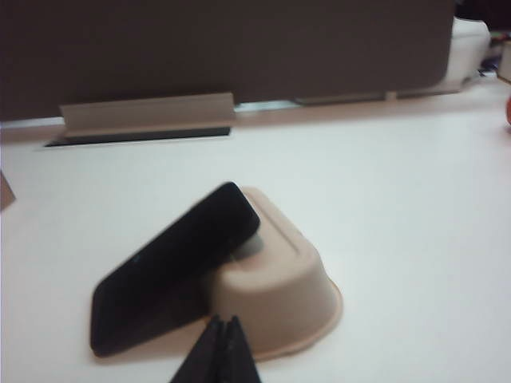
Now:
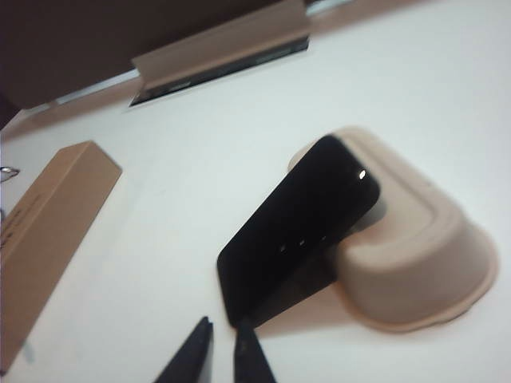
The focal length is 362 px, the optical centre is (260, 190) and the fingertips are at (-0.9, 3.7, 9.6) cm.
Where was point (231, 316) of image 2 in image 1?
[95, 341]
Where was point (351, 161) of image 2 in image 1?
[241, 198]
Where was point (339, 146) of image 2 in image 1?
[234, 188]
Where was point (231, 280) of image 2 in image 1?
[106, 306]
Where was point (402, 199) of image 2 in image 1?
[275, 241]
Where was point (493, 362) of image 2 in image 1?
out of view
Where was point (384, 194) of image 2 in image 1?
[262, 232]
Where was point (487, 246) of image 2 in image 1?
[335, 295]
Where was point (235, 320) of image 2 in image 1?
[97, 345]
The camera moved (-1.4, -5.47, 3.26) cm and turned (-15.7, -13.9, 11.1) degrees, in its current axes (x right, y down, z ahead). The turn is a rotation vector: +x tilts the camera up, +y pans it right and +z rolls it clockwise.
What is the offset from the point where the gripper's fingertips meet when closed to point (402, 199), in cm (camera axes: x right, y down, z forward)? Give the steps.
In image 1: (275, 241)
Lens distortion: small
Corrected for the turn = (275, 241) rotated by (15.7, 13.9, -11.1) degrees = (366, 128)
Shift in y = 128 − 199 = -71 px
Pixels from centre = 128 − 190 = -62 px
Depth = (focal length × move down − pixels from centre × move ahead) / shift = (362 × (-5.47) − (-62) × 3.26) / (-71) = (-1980.14 − (-202.12)) / (-71) = -1778.02 / (-71) = 25.0 cm
Right of the camera = (x − centre x) × depth / focal length = (402 − 260) × 25.0 / 362 = 9.8 cm
Down from the camera = (y − centre y) × depth / focal length = (199 − 190) × 25.0 / 362 = 0.6 cm
Offset = (right, down, depth) − fingertips = (9.8, 0.6, 25.0) − (-0.9, 3.7, 9.6) = (10.7, -3.1, 15.4) cm
Between the fingers? no
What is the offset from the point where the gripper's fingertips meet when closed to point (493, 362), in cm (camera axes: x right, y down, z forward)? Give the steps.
In image 1: out of view, so can't triangulate
Depth by eye ≈ 20.8 cm
Right of the camera = (x − centre x) × depth / focal length = (493 − 260) × 20.8 / 362 = 13.4 cm
Down from the camera = (y − centre y) × depth / focal length = (362 − 190) × 20.8 / 362 = 9.9 cm
Offset = (right, down, depth) − fingertips = (13.4, 9.9, 20.8) − (-0.9, 3.7, 9.6) = (14.3, 6.2, 11.2) cm
Between the fingers? no
